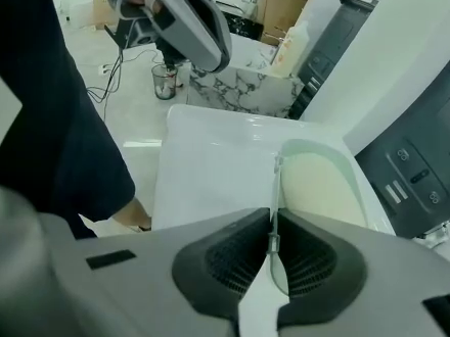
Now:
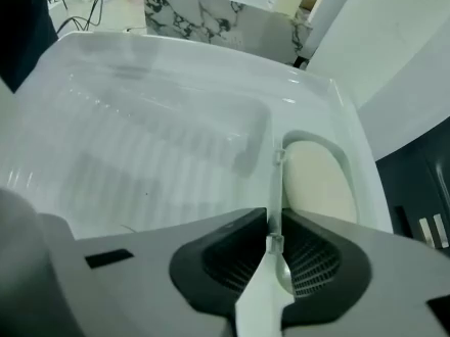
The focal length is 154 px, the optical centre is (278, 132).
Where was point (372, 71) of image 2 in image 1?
[347, 121]
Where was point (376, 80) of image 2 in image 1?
[349, 125]
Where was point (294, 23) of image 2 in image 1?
[294, 84]
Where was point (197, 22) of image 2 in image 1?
[232, 86]
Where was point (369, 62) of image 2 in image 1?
[345, 116]
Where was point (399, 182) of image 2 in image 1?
[367, 168]
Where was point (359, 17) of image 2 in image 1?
[337, 91]
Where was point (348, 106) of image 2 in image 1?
[338, 137]
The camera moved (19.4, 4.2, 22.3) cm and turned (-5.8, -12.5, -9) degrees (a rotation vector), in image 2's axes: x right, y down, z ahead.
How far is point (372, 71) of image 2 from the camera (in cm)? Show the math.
Match in image 1: (347, 121)
Lens distortion: too large to triangulate
Estimated depth ≈ 17.9 cm
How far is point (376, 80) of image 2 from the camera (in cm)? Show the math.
Match in image 1: (349, 125)
Lens distortion: too large to triangulate
Estimated depth ≈ 17.3 cm
